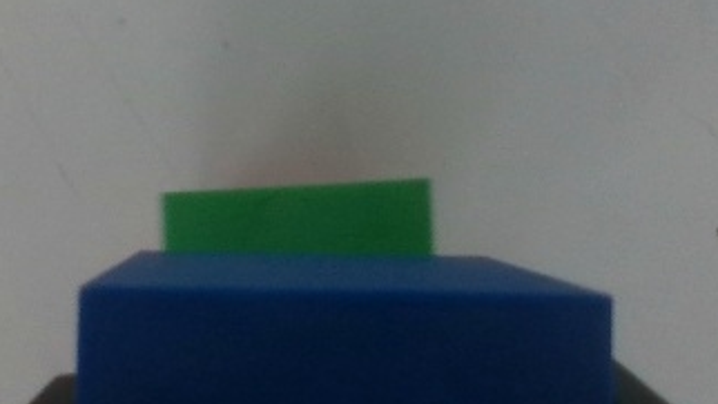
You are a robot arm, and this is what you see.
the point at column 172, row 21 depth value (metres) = 0.277
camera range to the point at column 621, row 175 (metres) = 0.288
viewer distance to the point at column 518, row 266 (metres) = 0.284
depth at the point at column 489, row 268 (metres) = 0.259
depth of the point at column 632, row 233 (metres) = 0.288
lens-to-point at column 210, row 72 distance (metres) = 0.278
